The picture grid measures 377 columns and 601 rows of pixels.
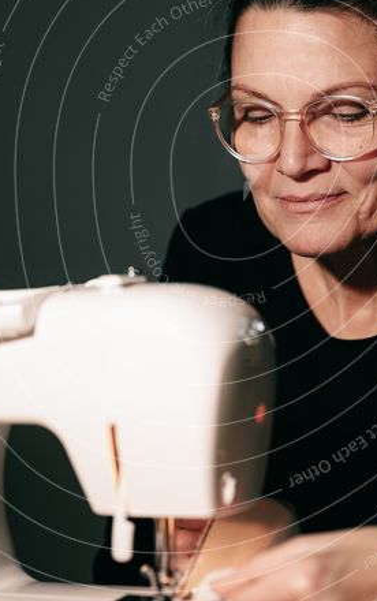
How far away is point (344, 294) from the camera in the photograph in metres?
0.97

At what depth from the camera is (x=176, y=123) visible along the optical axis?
1055 millimetres

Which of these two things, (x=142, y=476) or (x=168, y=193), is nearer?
(x=142, y=476)

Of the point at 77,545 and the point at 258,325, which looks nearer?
the point at 258,325

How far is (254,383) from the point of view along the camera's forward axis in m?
0.56

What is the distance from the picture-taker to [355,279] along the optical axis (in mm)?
961

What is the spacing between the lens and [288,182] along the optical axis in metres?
0.88

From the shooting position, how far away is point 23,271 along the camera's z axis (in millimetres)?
950

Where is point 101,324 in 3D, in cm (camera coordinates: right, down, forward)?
(-4, 1, 56)

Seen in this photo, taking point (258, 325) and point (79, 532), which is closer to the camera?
point (258, 325)

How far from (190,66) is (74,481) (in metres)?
0.39

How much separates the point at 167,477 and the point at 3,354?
0.36 feet

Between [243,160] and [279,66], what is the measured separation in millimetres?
91

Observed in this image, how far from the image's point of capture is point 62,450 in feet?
3.04

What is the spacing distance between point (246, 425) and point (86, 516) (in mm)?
439

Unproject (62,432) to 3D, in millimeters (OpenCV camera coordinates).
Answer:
(-65, 67, 592)

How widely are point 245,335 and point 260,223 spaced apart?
1.54 ft

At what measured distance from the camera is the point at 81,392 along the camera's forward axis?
1.89ft

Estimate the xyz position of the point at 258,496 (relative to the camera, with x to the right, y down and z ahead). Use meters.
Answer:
(0.04, 0.10, 0.61)

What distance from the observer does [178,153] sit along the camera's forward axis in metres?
1.07

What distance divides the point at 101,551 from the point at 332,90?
394 millimetres
